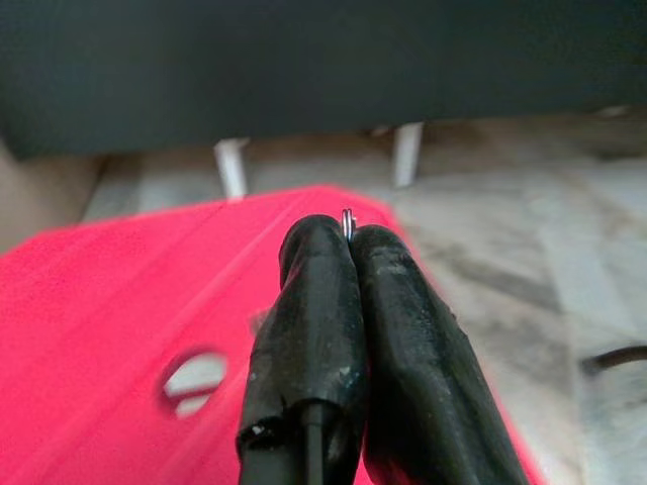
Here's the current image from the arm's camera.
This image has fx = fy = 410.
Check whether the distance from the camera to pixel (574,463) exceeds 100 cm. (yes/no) no
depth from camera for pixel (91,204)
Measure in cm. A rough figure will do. It's about 96 cm away.
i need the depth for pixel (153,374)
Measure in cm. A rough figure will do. It's roughly 18 cm from the lens.
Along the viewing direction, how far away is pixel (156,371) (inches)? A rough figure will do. Looks like 7 in.
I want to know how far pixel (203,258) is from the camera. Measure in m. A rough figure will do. Maybe 0.24 m.
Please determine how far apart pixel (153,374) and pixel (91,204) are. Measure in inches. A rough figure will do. Estimated: 36 in.
